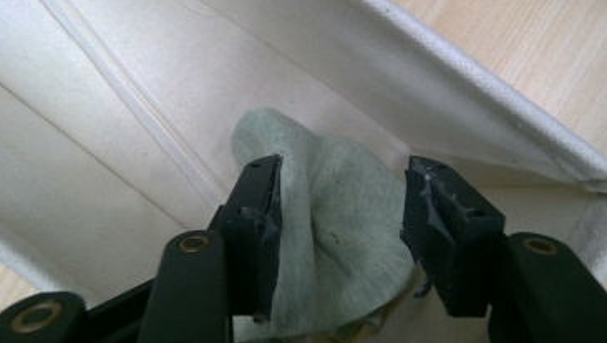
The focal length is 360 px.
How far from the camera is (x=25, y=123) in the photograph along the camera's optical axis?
0.580ft

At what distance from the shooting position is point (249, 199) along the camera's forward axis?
0.08 meters

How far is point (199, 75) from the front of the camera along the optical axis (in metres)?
0.18

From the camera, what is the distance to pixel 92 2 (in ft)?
0.61

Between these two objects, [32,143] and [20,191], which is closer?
[20,191]

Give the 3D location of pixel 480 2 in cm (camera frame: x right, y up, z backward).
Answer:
(9.4, 9.0, -18.7)

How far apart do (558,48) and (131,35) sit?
0.22 meters

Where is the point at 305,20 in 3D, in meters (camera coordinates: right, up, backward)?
(0.001, 0.052, -0.123)

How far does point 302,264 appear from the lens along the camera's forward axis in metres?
0.10

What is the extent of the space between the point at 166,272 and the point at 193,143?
0.13 m

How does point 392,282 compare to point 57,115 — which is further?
point 57,115

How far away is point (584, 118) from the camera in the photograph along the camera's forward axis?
180 millimetres

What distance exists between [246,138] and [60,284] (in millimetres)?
69

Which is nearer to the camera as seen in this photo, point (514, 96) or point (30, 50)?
point (514, 96)

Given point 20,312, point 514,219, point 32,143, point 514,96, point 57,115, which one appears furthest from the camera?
point 57,115

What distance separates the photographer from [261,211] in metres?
0.08

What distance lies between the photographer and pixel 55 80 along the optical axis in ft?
0.61

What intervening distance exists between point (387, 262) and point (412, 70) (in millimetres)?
62

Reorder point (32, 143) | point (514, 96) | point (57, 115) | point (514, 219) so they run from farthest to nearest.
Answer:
point (57, 115) → point (32, 143) → point (514, 219) → point (514, 96)

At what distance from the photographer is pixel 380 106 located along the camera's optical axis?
0.15 meters

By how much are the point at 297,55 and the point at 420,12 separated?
0.07m

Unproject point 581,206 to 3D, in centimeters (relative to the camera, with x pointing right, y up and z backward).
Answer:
(7.0, -0.9, -8.8)

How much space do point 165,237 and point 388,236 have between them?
0.349ft
